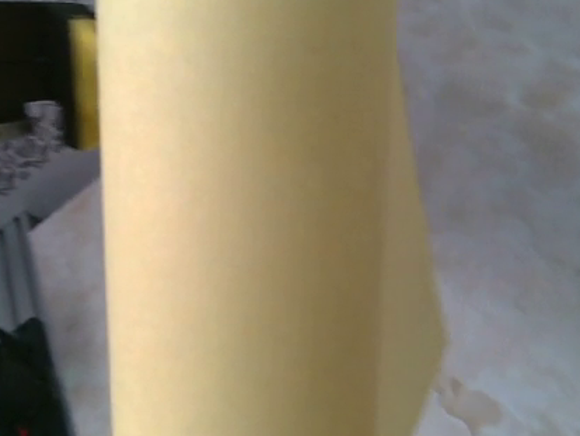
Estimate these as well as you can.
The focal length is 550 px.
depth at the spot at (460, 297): 40.8 cm
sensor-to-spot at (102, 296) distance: 56.9 cm
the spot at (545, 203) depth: 42.6 cm
